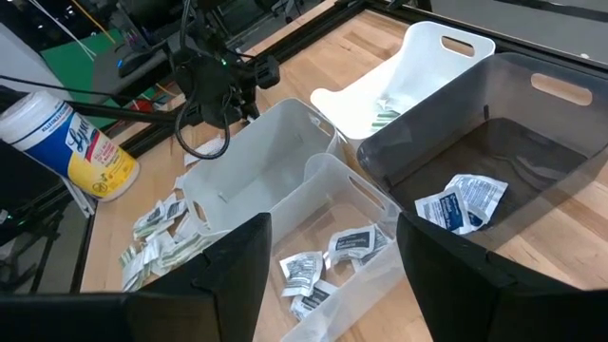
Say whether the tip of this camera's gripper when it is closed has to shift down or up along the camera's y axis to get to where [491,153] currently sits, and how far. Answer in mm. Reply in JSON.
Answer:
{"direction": "up", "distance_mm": 39}

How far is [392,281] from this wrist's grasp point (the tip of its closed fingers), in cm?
20.8

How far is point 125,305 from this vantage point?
0.114 ft

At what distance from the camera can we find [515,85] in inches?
12.66

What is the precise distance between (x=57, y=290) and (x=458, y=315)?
0.646m

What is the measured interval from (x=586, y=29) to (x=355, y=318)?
196.3cm

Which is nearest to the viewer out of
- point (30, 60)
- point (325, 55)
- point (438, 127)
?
point (438, 127)

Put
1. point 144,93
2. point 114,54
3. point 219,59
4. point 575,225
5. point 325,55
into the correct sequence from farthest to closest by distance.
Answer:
1. point 114,54
2. point 144,93
3. point 325,55
4. point 219,59
5. point 575,225

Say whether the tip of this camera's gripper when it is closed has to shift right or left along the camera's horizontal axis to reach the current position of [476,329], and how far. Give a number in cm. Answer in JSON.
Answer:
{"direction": "right", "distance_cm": 2.5}

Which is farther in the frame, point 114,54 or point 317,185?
point 114,54

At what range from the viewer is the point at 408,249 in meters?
0.096

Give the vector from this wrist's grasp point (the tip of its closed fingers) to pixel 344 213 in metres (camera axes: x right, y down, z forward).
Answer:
(0.029, 0.031, 0.260)

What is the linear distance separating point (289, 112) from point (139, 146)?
0.427 metres

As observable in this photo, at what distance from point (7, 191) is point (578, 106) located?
3.388ft

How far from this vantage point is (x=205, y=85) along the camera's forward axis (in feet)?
1.316

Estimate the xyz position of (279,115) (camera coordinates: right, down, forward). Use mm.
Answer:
(-44, -81, 441)

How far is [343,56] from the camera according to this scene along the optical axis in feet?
1.990

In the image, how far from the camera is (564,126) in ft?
0.979

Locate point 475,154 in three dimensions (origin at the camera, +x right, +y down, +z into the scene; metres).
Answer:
(0.185, -0.020, 0.345)

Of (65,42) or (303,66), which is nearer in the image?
(303,66)

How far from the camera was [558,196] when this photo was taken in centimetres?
26.1

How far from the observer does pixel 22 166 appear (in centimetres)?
71.3

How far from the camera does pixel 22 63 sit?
9.043ft

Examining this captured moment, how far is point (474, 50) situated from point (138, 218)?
57.7 centimetres

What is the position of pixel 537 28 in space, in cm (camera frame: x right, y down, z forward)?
(121.5, -77.3, 164.4)

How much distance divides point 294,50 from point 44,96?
1.543 feet
